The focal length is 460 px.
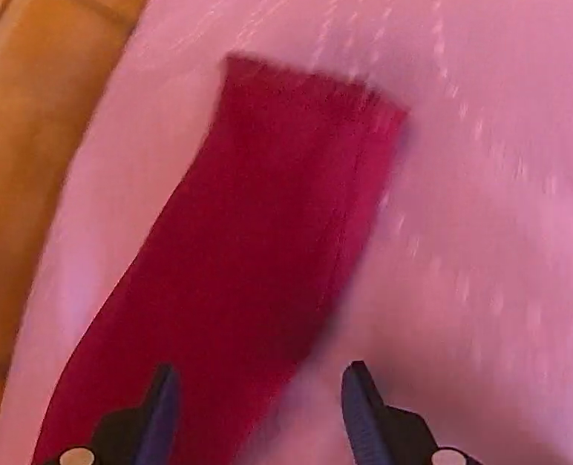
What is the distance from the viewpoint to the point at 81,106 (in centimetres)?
40.0

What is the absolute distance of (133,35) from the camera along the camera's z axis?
405 mm

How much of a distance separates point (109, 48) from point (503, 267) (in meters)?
0.414

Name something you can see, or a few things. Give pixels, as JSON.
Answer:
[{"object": "ribbed cuff", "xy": [317, 93]}]

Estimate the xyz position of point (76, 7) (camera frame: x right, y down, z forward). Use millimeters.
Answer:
(-190, -214, 362)

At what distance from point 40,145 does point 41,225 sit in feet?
0.259

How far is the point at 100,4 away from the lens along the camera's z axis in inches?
14.87

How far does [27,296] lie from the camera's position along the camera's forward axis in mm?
410

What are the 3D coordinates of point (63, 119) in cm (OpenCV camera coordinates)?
(-20.8, -11.1, 39.1)

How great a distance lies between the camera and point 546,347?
0.095m

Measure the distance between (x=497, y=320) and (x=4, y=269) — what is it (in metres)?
0.432

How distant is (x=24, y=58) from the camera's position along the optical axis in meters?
0.344

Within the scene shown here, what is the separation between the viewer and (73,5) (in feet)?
1.176

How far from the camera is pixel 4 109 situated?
1.136 feet
